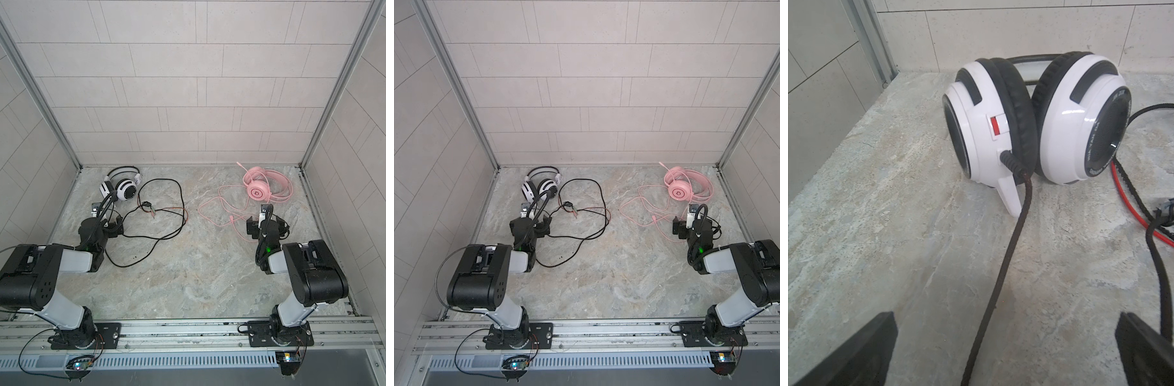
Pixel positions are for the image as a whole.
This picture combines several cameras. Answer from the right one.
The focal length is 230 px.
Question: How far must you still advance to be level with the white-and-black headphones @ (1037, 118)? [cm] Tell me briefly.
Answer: To be level with the white-and-black headphones @ (1037, 118), the gripper must still advance 11.0 cm.

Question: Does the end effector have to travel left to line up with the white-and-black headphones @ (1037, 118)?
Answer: nope

